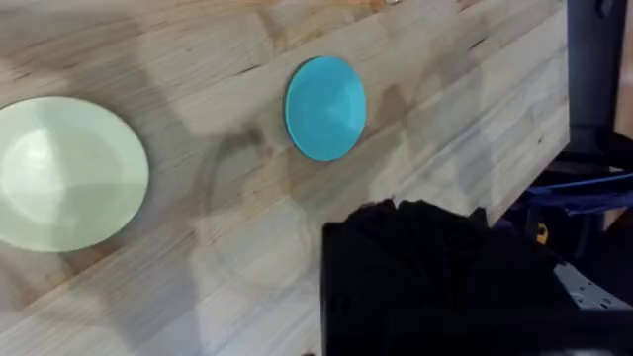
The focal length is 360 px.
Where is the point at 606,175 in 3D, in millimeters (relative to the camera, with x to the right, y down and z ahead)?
(1037, -22, 1274)

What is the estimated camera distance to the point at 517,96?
0.68 metres

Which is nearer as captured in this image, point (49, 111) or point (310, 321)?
point (49, 111)

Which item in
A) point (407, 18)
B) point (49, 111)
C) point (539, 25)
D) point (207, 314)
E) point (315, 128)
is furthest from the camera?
point (539, 25)

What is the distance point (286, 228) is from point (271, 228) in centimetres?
2.0

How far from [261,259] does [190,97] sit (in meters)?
0.18

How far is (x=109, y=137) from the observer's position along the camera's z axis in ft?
0.93

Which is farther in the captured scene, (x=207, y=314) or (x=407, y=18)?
(x=407, y=18)

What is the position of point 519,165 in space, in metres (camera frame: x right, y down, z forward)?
(0.418, -0.033, 0.731)

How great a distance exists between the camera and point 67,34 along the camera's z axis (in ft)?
0.86

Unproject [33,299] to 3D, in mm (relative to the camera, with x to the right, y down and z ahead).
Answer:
(-214, 89, 274)

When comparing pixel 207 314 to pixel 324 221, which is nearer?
pixel 207 314

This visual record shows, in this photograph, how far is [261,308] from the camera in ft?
1.33

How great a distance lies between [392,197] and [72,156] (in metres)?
0.38

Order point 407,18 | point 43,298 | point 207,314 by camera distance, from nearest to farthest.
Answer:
point 43,298, point 207,314, point 407,18

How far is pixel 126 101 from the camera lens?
0.955 ft

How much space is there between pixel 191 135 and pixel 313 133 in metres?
0.14

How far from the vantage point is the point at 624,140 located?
4.459ft

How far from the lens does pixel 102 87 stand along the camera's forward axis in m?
0.28

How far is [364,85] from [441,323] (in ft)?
1.21

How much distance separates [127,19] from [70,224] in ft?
0.55

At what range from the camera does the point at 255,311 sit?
0.40 metres

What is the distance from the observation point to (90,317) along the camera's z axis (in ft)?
0.99
